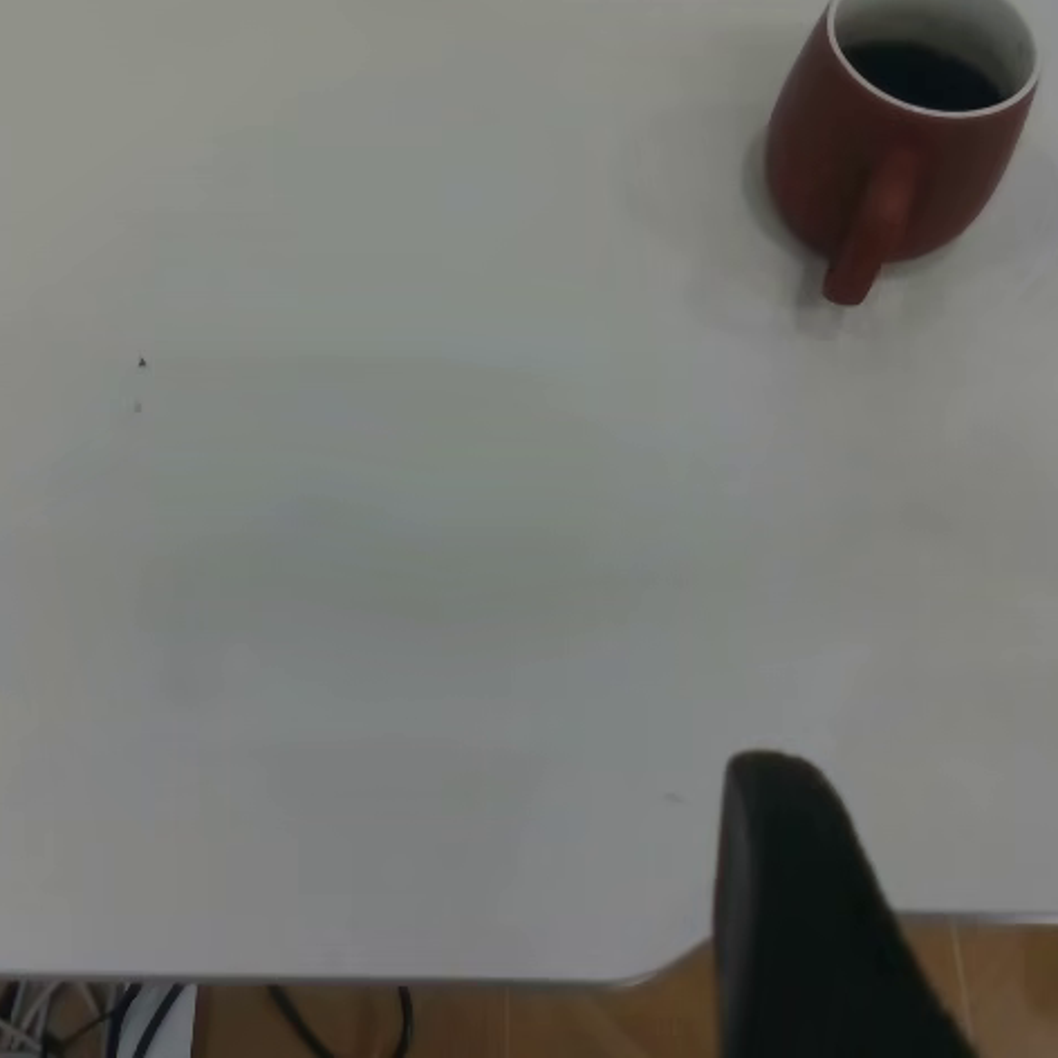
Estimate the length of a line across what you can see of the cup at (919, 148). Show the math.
Actual size ≈ 9.2 cm
Endpoints: (784, 81), (997, 187)
Apparent size = √((997 − 784)² + (187 − 81)²) = 238 px
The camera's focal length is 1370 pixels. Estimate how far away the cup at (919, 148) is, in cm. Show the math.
Depth = focal length × actual size / apparent size = 1370 × 9.2 / 238 = 53.0 cm
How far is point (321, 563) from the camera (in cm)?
51.1
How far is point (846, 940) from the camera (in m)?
0.091
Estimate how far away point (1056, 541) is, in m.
0.521
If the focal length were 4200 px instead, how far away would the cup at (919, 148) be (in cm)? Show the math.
Depth = focal length × actual size / apparent size = 4200 × 9.2 / 238 = 162.4 cm
